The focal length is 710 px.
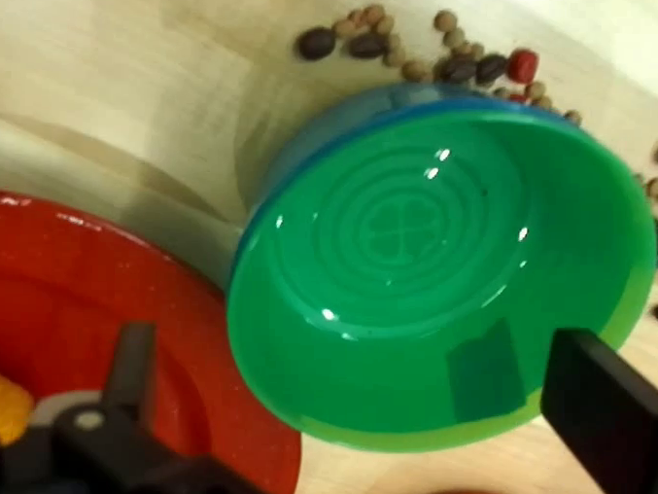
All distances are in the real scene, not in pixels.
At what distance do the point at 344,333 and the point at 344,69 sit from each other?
0.309 ft

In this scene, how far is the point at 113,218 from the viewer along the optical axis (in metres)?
0.23

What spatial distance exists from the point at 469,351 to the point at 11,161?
167 mm

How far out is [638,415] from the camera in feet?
0.44

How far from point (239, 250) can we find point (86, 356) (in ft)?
0.34

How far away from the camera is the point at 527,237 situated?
0.25 meters

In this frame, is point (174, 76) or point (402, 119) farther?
point (174, 76)

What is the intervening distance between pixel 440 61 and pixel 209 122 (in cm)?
7.2

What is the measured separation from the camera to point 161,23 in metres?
0.20

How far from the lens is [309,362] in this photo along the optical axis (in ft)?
0.81

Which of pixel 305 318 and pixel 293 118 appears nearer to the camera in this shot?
pixel 293 118

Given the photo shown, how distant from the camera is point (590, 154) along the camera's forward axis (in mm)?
189

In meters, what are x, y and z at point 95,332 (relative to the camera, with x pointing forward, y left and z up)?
(0.254, 0.086, -0.031)

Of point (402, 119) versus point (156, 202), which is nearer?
point (402, 119)

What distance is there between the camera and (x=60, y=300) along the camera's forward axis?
0.790 feet

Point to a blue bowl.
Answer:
(315, 137)

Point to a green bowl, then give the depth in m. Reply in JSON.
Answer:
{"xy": [427, 244], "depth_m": 0.248}

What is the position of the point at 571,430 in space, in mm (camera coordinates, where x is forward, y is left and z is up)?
(158, -50, -39)

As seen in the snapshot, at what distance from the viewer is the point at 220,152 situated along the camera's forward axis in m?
0.23
